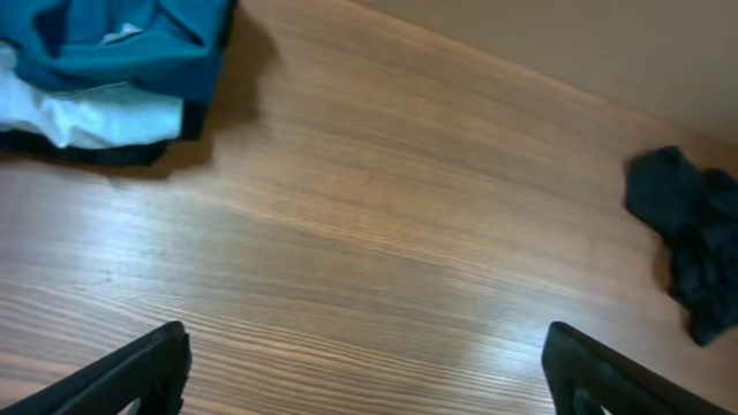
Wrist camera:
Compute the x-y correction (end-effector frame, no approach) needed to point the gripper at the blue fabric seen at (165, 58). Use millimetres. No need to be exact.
left by 193, up by 45

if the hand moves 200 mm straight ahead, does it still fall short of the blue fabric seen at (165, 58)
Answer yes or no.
Yes

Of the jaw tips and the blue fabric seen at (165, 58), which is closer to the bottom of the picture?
The jaw tips

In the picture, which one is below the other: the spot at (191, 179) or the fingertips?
The fingertips

